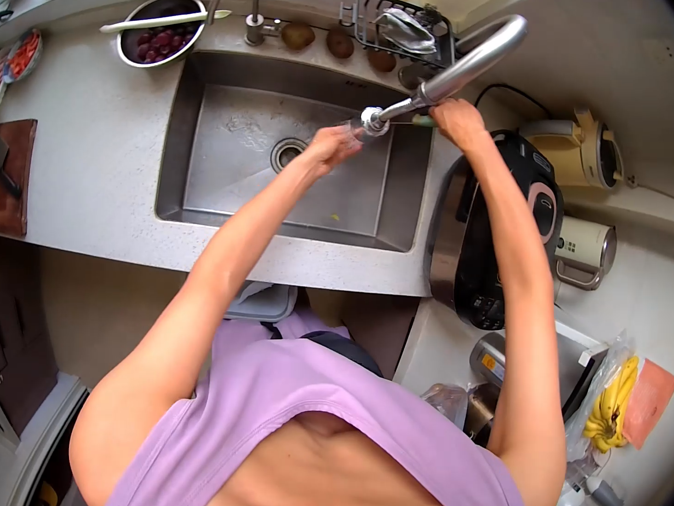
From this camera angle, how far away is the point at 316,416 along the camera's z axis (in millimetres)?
318

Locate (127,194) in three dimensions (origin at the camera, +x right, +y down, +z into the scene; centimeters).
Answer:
(-39.8, -11.2, 42.4)

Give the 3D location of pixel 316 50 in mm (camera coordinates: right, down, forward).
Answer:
(-32, -410, 466)

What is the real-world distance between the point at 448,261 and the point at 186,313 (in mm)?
422

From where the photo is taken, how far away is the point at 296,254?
0.548 metres

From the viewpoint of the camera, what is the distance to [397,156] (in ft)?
2.595

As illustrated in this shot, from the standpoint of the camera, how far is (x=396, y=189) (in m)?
0.813

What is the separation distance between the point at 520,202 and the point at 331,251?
365 mm

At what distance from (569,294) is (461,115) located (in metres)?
0.750

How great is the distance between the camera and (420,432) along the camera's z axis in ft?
0.724

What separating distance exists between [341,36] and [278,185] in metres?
0.333

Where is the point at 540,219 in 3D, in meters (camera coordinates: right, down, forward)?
(0.366, -0.057, 0.407)

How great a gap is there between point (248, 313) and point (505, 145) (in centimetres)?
67.4

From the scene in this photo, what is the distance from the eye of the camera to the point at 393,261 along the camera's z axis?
0.611 meters

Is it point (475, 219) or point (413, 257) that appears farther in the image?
point (413, 257)

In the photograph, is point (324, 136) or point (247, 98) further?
point (247, 98)

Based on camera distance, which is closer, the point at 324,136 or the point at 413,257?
the point at 324,136

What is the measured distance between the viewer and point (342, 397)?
252 millimetres

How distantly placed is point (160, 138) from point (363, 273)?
19.45 inches

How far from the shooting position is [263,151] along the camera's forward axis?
694mm

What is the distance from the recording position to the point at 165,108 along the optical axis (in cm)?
40.8
